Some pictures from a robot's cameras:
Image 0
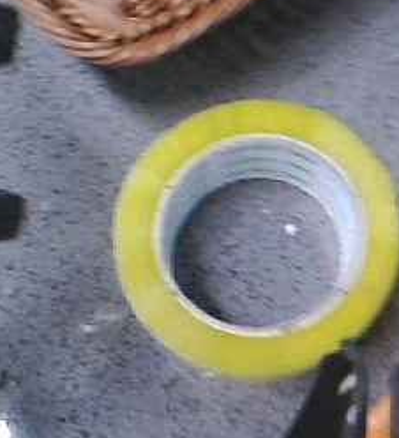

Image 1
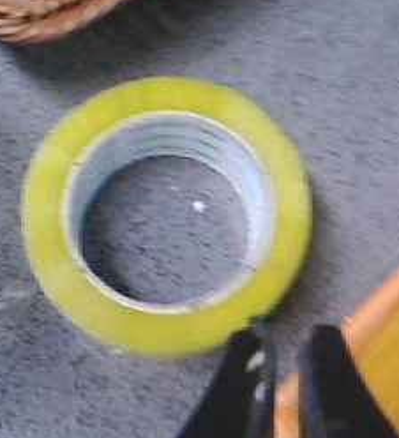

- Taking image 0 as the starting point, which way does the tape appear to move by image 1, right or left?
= left
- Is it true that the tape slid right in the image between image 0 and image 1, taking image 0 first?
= no
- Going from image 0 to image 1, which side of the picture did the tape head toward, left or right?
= left
